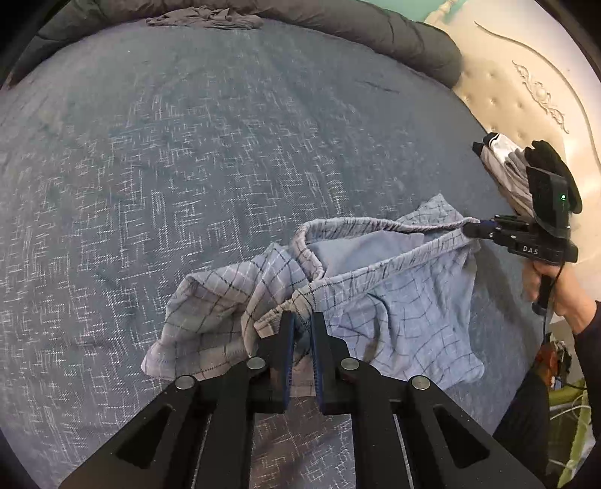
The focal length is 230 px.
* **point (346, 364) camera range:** 74 millimetres.
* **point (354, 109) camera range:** 299 millimetres.
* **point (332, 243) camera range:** 155 millimetres.
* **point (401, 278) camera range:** 176 millimetres.
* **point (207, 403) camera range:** 60 millimetres.
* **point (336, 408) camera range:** 62 millimetres.
